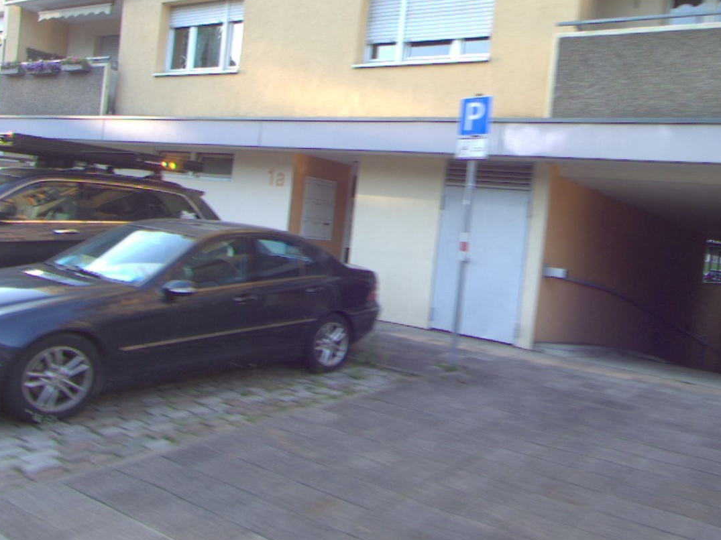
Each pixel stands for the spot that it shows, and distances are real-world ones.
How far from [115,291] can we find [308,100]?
264 inches

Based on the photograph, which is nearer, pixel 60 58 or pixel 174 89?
pixel 174 89

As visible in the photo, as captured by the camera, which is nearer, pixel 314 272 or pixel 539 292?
pixel 314 272

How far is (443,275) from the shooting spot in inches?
383

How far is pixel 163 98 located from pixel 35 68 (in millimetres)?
3761

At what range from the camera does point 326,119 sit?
1007cm

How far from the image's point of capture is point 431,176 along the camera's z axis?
9.88 metres

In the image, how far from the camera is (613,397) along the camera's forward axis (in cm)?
656

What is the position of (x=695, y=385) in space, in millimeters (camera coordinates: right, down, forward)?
(3976, 1330, 7455)

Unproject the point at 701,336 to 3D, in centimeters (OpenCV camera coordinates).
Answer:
(1014, 194, 1864)

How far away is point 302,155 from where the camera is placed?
11.7 m

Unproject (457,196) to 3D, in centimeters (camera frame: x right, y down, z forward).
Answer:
(143, -103, 956)

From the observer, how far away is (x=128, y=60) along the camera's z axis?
14453 millimetres

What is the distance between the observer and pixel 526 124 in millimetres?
8051

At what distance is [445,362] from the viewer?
7.56 metres

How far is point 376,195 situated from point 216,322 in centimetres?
515

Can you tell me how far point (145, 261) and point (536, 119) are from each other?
537 cm

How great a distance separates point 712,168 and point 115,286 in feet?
21.0

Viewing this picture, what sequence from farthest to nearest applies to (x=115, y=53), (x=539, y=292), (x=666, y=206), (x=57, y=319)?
(x=115, y=53) > (x=666, y=206) > (x=539, y=292) > (x=57, y=319)

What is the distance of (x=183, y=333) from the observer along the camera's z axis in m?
5.55

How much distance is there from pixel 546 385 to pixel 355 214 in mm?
6557

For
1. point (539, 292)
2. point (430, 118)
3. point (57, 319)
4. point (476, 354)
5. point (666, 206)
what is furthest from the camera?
point (666, 206)

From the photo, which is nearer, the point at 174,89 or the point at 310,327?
the point at 310,327
